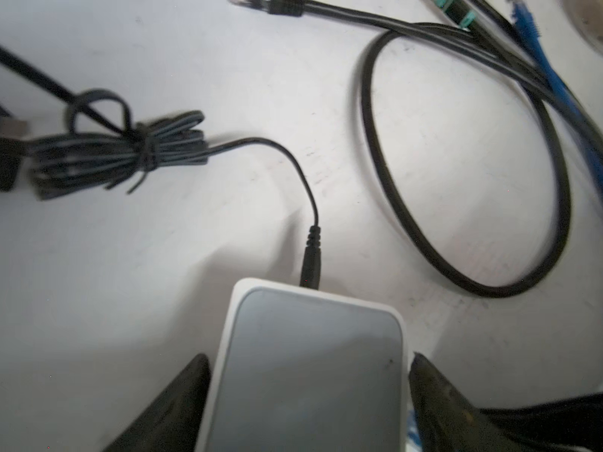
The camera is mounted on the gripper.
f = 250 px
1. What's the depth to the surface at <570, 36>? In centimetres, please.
Looks like 26.1 centimetres.
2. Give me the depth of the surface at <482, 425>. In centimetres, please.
Somewhere near 6.3 centimetres.
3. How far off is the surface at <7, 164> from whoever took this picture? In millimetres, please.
Roughly 90 millimetres.
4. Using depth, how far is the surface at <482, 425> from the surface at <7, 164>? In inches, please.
Close to 6.4 inches.
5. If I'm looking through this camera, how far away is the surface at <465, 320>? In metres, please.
It's 0.135 metres away.
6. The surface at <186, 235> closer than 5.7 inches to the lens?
Yes.
